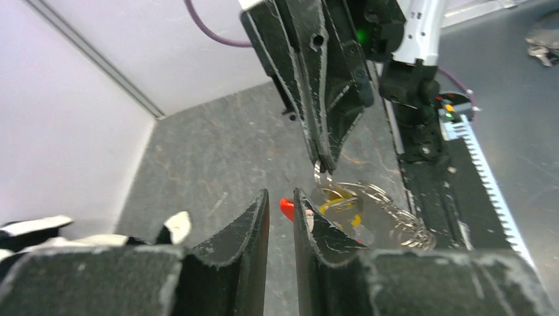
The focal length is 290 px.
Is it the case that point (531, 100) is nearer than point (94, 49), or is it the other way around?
point (531, 100)

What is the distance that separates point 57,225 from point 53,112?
28.8cm

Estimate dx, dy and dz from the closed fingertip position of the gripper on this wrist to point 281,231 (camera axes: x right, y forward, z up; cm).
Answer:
(-0.3, 39.1, -11.9)

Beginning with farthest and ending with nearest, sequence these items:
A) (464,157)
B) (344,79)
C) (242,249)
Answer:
1. (464,157)
2. (344,79)
3. (242,249)

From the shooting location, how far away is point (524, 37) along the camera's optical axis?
0.560 metres

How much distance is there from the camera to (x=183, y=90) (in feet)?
2.976

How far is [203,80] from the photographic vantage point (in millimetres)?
875

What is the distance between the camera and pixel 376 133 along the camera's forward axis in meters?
0.578

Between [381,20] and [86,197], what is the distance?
0.772m

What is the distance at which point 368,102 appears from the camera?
0.216 meters

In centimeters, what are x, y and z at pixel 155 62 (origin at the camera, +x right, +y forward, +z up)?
(-37.3, 82.5, 28.2)

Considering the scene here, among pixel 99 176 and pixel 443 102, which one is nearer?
pixel 443 102

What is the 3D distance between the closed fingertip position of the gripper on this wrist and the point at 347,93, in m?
0.102

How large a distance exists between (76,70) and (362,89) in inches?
32.89

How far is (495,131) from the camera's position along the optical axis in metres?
0.482

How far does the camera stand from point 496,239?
396mm

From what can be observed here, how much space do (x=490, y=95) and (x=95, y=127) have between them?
93.3cm

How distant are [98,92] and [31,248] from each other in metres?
0.464

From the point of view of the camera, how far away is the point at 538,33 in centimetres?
54.8

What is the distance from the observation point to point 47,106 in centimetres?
67.1

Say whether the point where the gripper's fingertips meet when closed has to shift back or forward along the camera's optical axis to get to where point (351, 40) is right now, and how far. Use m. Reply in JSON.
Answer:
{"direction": "forward", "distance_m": 0.057}

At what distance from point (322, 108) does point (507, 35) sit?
2.106ft

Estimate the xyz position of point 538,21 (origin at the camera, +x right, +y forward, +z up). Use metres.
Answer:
(0.510, 0.566, 0.275)

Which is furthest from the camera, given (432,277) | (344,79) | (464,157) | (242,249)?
(464,157)

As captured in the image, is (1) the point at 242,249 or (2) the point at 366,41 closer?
(1) the point at 242,249

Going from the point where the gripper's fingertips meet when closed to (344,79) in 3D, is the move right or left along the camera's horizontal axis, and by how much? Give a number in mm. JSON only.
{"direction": "right", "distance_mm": 46}

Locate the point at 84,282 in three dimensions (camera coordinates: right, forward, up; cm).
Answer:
(-2.2, 3.1, -1.4)
